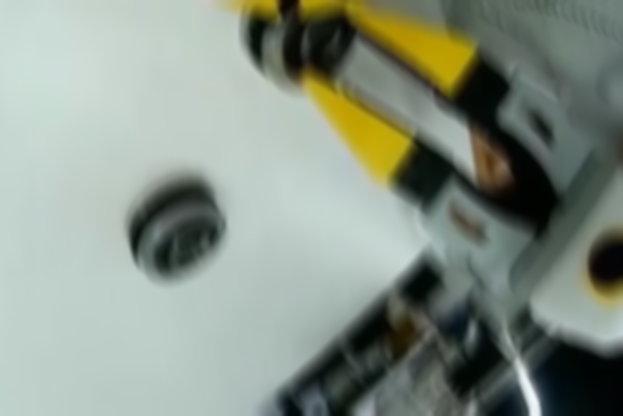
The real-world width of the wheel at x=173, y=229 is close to 4.1 cm.
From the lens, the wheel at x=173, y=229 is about 16.3 cm away.
